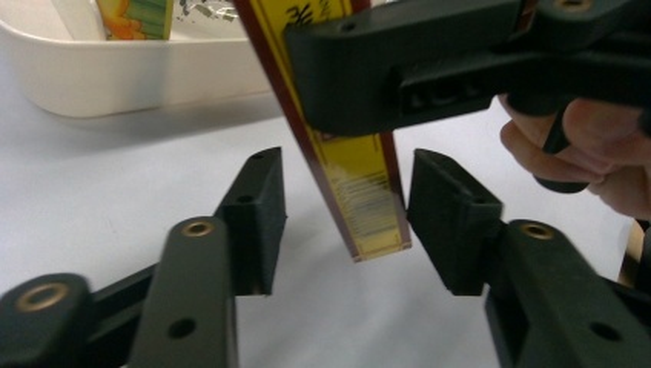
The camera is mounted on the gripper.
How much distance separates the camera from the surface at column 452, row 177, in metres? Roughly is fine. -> about 0.09 metres
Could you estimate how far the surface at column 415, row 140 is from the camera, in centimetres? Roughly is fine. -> about 28 centimetres
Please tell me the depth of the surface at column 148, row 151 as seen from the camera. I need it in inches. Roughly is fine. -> about 7 inches
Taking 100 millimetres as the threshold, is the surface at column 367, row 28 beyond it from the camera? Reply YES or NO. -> NO
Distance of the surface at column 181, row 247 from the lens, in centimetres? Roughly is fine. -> about 7 centimetres
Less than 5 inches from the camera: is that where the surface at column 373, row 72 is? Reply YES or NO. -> YES
